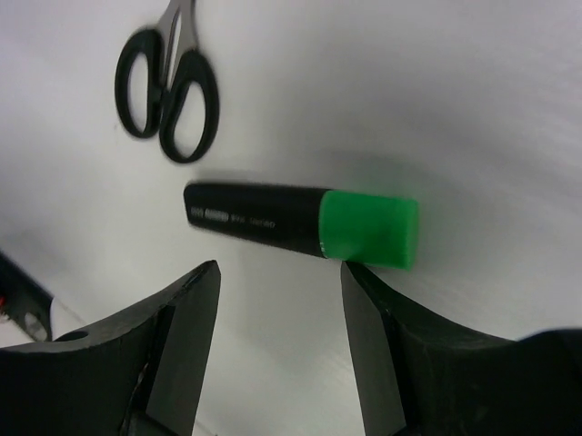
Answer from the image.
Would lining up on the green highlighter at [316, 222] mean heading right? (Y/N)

Y.

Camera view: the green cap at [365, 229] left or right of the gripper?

Right.

